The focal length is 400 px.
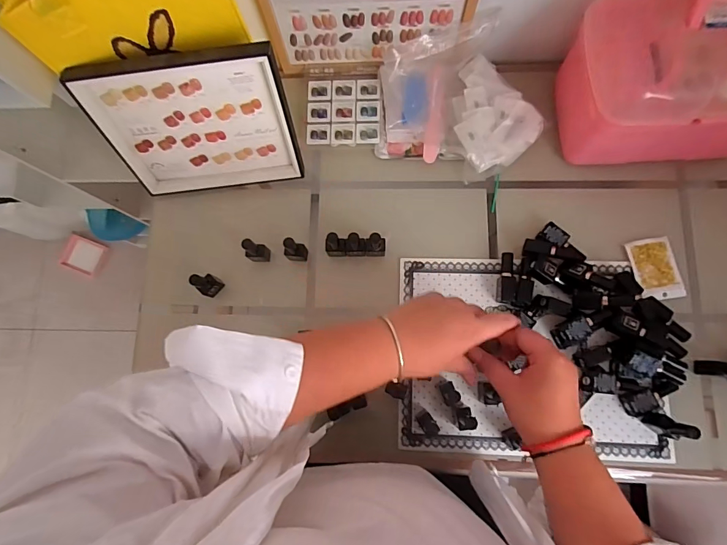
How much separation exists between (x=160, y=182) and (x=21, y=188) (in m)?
0.50

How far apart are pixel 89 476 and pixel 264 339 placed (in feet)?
0.51

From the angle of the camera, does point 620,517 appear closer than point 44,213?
Yes

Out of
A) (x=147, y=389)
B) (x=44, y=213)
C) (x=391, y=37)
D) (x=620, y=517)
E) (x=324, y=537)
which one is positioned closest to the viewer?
(x=324, y=537)

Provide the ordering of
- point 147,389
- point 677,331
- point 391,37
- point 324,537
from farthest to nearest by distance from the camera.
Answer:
point 391,37, point 677,331, point 147,389, point 324,537

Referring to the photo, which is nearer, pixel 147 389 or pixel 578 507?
pixel 147 389

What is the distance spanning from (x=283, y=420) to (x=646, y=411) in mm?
532

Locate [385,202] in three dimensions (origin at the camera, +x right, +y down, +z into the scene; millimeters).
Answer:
(37, -120, 681)

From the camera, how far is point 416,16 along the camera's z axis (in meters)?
0.62

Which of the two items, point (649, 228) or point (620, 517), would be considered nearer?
point (620, 517)

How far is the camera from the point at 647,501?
3.808 feet

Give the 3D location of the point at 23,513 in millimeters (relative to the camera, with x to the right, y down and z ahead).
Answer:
(-195, 138, 221)

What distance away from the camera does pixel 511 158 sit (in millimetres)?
664

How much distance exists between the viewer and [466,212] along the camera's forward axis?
67.0cm

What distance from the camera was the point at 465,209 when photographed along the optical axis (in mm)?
671

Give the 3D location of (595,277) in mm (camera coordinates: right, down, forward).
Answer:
(340, 8, 598)

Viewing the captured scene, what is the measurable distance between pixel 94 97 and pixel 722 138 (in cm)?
86.6

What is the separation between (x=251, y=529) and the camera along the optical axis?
0.756 ft

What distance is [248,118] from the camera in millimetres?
590

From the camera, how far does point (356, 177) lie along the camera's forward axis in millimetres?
695

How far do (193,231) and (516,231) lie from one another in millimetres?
560

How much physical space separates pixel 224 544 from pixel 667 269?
705 mm

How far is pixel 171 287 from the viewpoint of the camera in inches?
26.20
